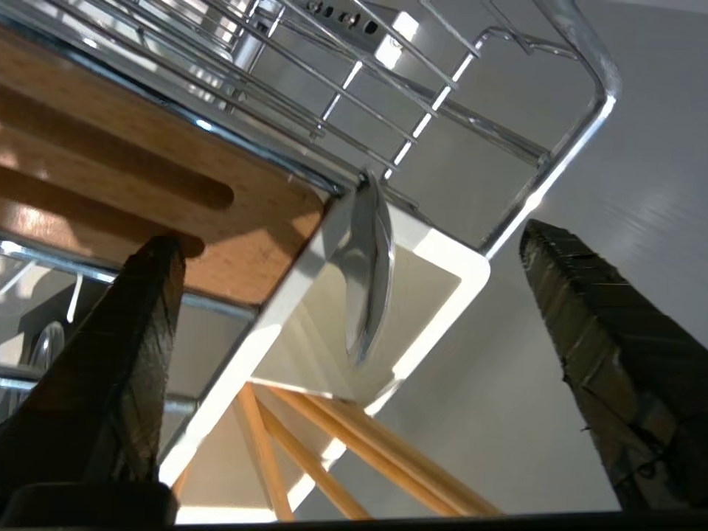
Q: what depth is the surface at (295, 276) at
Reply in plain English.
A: Depth: 14.5 cm.
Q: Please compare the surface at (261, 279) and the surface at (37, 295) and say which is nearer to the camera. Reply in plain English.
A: That would be the surface at (261, 279).
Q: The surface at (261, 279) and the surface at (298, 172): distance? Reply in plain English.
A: approx 3.4 cm
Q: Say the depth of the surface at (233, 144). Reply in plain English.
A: Maybe 12.1 cm.
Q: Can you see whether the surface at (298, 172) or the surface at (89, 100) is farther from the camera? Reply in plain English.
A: The surface at (298, 172), it's more distant.
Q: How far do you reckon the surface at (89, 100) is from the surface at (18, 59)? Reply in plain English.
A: Just about 1.5 cm.
